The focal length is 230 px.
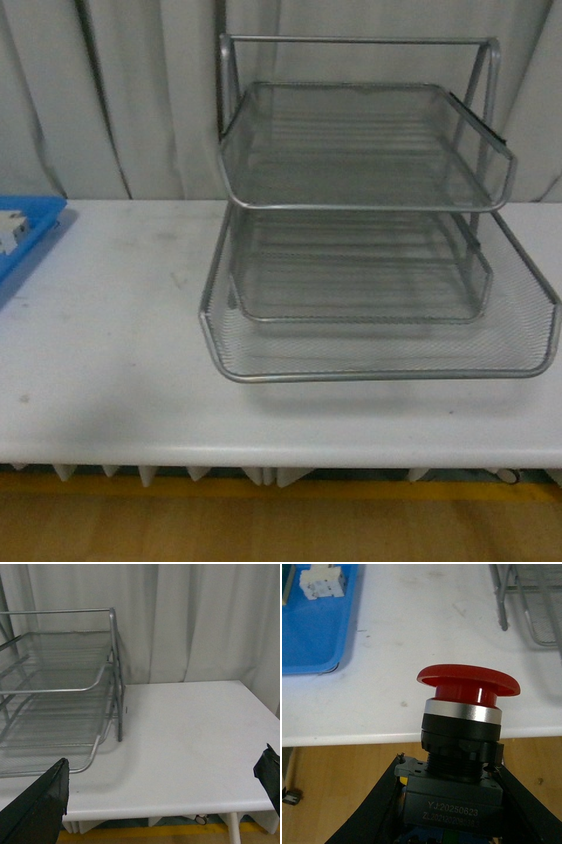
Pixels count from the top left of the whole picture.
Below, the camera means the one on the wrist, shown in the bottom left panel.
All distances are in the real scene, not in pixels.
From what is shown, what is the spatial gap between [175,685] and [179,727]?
22.4 cm

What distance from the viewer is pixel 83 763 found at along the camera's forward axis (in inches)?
13.98

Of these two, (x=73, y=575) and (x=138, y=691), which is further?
(x=138, y=691)

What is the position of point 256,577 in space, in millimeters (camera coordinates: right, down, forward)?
(308, -336, 617)

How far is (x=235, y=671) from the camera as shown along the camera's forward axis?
2.505ft

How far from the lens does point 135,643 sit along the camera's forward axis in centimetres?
69.5

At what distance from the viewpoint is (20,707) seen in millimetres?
637

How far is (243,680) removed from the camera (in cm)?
76.9

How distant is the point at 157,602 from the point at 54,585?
0.893 feet

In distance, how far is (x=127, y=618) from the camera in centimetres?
65.6

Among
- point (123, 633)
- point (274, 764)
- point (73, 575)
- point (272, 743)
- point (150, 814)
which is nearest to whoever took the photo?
point (274, 764)

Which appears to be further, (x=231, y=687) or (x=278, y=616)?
(x=231, y=687)

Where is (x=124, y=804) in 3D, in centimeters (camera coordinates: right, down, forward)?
(-2.6, 16.6, 38.0)

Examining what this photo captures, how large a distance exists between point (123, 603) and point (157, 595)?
0.09 metres

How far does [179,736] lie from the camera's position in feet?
1.76

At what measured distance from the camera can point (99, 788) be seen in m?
0.41

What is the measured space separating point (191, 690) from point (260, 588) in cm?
32.9

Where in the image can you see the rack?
[49, 692]
